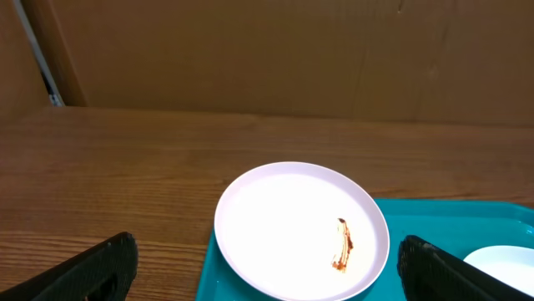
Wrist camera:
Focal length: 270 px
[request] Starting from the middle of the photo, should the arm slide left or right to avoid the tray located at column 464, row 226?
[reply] left
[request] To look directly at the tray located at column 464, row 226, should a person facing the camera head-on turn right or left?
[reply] left
